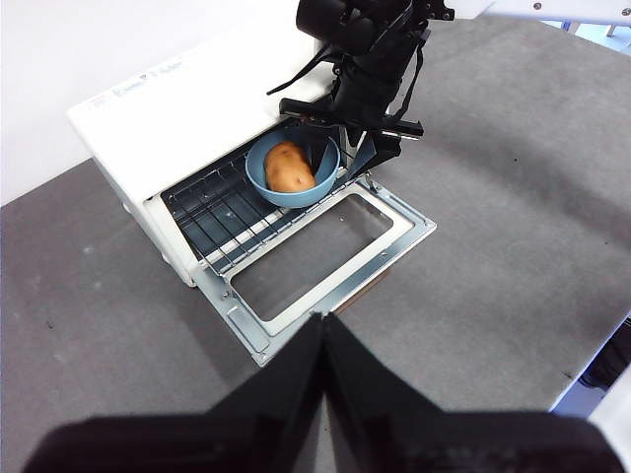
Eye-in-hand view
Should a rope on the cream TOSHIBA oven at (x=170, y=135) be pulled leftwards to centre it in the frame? no
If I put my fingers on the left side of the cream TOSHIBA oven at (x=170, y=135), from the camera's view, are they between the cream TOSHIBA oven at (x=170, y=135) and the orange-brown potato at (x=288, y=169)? no
